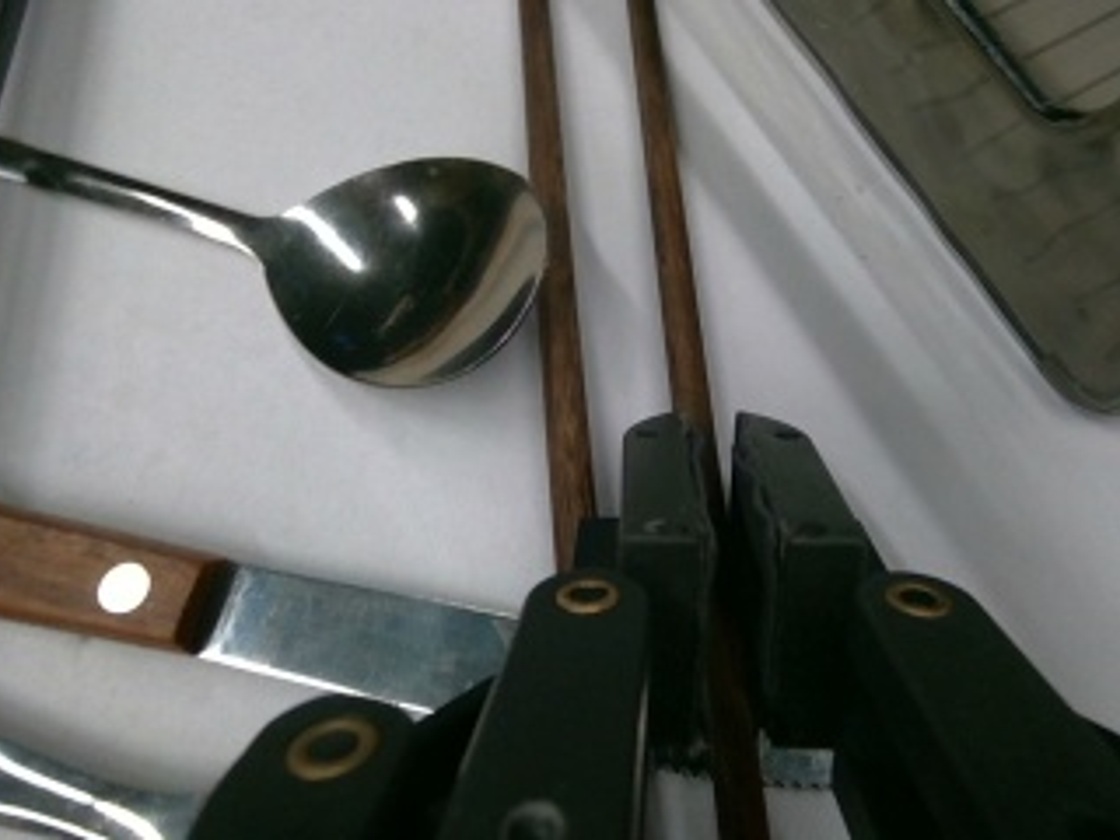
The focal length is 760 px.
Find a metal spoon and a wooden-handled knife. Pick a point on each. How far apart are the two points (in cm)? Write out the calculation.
Metal spoon: pixel (418, 264), depth ≈ 10.4 cm
Wooden-handled knife: pixel (50, 579), depth ≈ 9.6 cm
Difference across the image ≈ 6.1 cm
Depth difference = 10.4 − 9.6 = 0.8 cm
Total distance = √(difference across the image² + depth difference²) = √(6.1² + 0.8²) = 6.2 cm
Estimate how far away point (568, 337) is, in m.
0.118
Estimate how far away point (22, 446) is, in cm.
11.0
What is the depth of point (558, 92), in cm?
13.2
